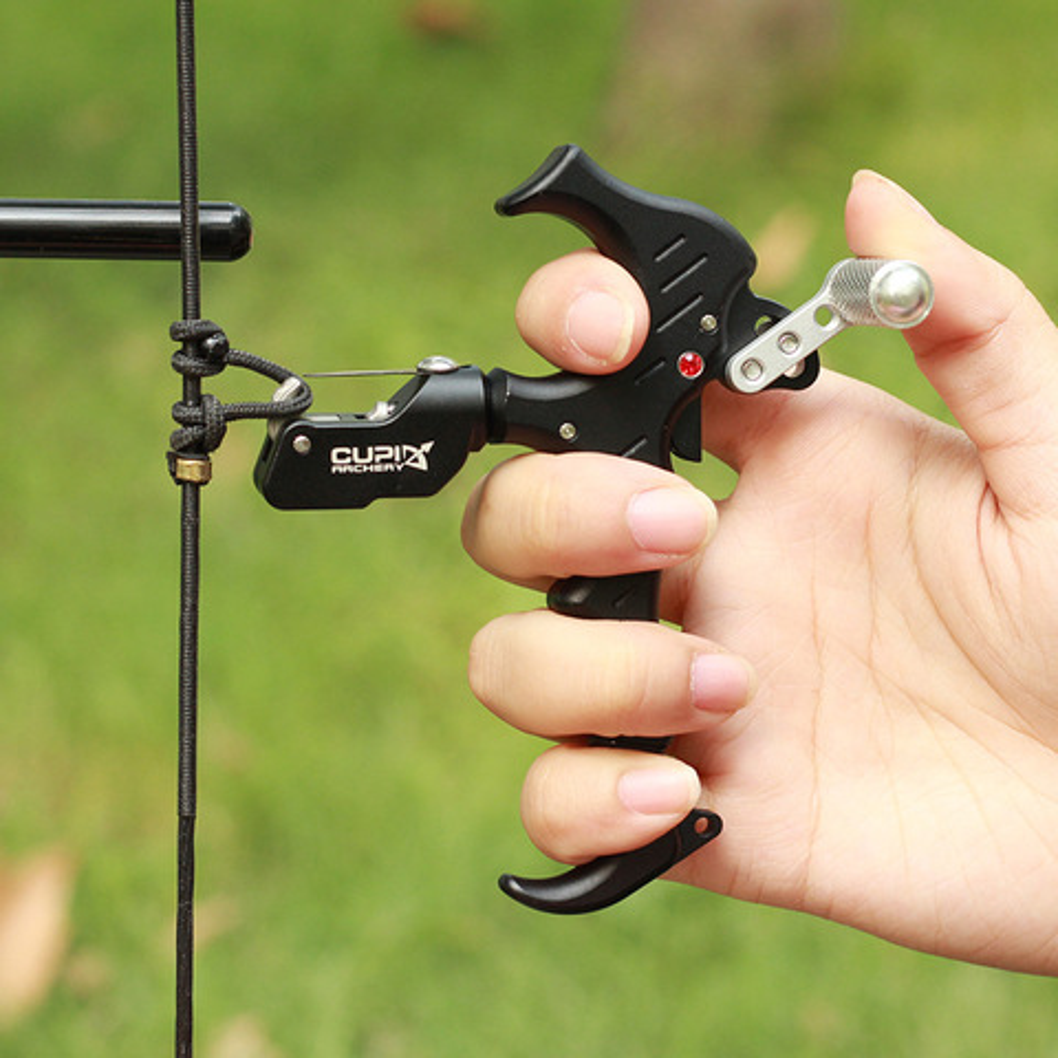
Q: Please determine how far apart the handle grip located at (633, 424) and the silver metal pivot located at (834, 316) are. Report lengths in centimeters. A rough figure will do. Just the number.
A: 3
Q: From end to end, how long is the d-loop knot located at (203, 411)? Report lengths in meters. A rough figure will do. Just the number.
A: 0.02
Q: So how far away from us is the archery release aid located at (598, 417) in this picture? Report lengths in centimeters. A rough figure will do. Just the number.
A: 33
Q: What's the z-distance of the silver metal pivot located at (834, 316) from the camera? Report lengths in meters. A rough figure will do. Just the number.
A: 0.32
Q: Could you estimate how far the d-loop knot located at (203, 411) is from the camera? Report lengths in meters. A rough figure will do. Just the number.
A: 0.31
